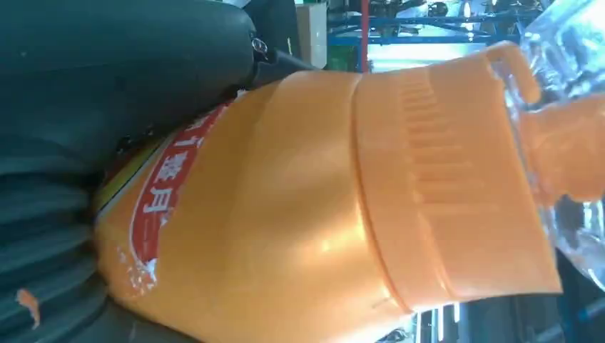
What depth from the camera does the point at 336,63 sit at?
2153mm

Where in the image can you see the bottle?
(300, 215)
